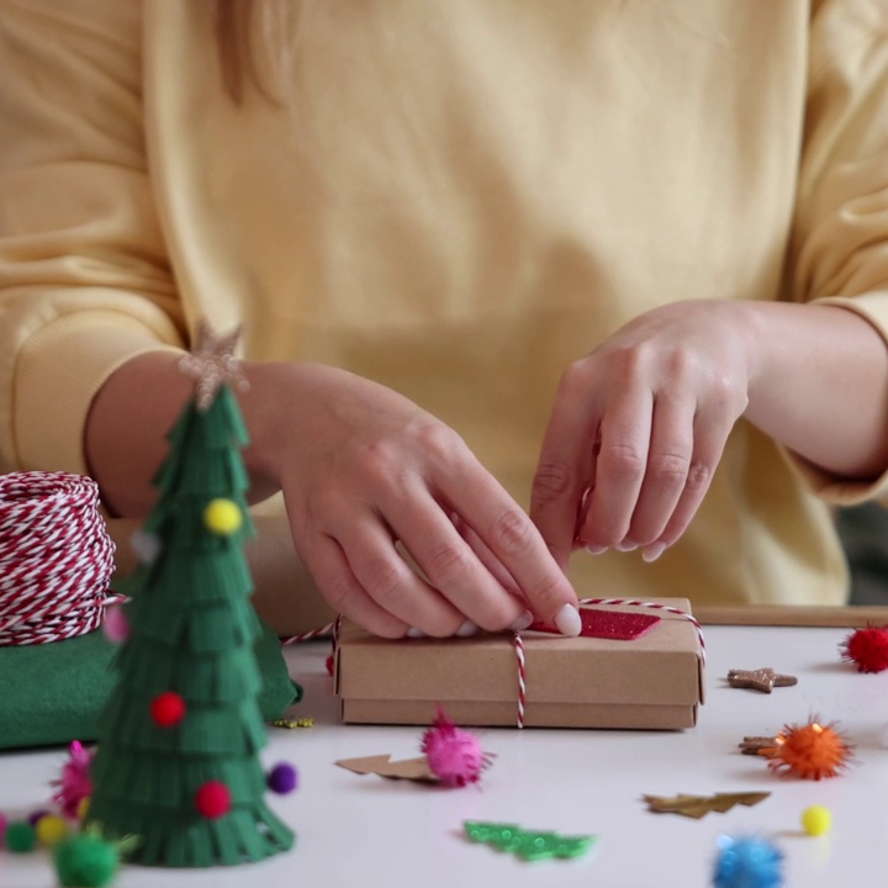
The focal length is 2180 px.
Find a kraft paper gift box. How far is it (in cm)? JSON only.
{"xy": [553, 678], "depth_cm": 83.9}
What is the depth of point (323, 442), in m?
0.899
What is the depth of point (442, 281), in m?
1.143
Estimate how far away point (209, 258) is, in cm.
116.5
